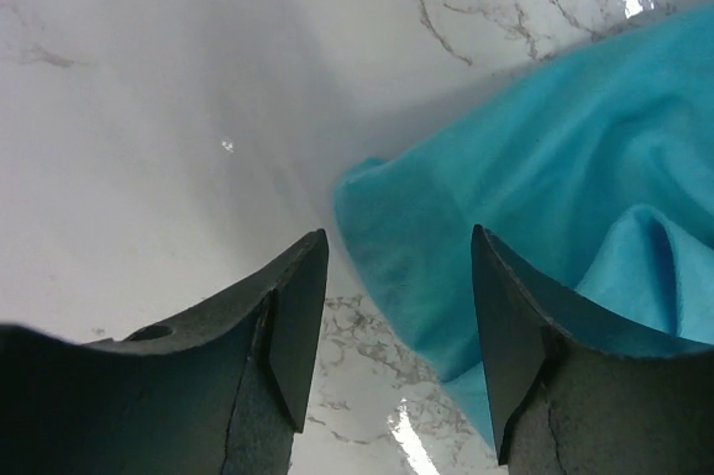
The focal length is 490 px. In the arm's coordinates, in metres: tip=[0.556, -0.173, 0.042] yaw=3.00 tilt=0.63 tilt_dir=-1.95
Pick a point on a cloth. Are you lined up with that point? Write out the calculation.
Cloth: at (630, 167)
Spot straight below the gripper: (396, 238)
Gap right in the picture ≈ 0.082 m
Gap up in the picture ≈ 0.018 m
Picture right, in the arm's axes = (cos(yaw), sin(yaw)) = (cos(3.00), sin(3.00)) = (-0.990, 0.141)
Picture up, in the arm's axes = (-sin(yaw), cos(yaw)) = (-0.141, -0.990)
Move = gap right × picture right + gap up × picture up = 0.082 × (-0.990, 0.141) + 0.018 × (-0.141, -0.990) = (-0.084, -0.006) m
Goal = tip + move = (0.556, -0.173) + (-0.084, -0.006) = (0.472, -0.179) m
Distance to move = √((-0.084)² + (-0.006)²) = 0.084 m
Lined up (within 0.02 m)? 0.084 ≥ 0.02, so no
